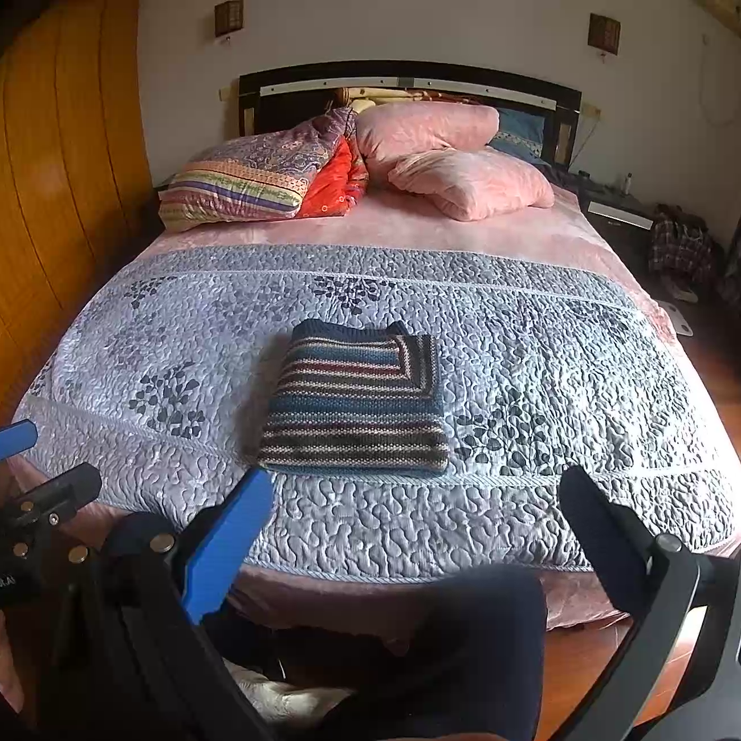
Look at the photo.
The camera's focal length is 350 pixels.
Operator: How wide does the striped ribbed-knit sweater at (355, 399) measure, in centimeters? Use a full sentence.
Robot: The width of the striped ribbed-knit sweater at (355, 399) is 23.7 cm.
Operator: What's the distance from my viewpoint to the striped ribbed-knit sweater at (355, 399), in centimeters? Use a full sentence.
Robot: The camera is separated from the striped ribbed-knit sweater at (355, 399) by 47.6 cm.
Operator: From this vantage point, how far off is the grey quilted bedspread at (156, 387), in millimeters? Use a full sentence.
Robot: Looking through the camera, the grey quilted bedspread at (156, 387) is about 513 mm away.
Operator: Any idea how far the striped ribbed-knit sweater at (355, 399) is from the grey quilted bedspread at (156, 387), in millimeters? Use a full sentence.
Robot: From the striped ribbed-knit sweater at (355, 399) to the grey quilted bedspread at (156, 387) it is 396 mm.
